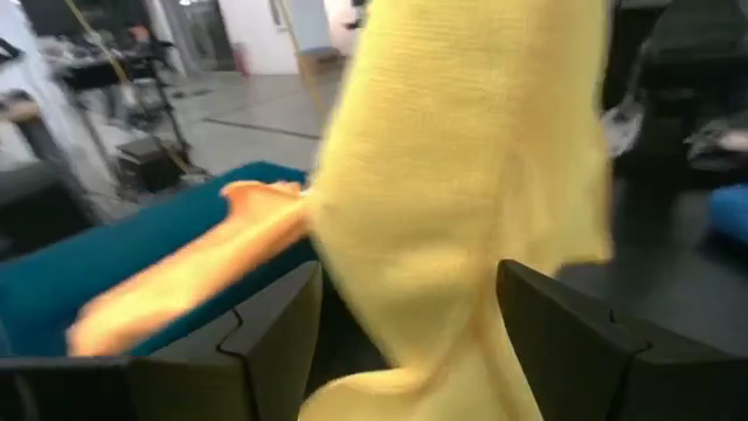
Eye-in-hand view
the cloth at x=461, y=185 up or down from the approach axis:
up
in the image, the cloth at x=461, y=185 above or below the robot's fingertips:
above
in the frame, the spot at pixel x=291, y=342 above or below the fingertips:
below
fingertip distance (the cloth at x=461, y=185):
1.3 in
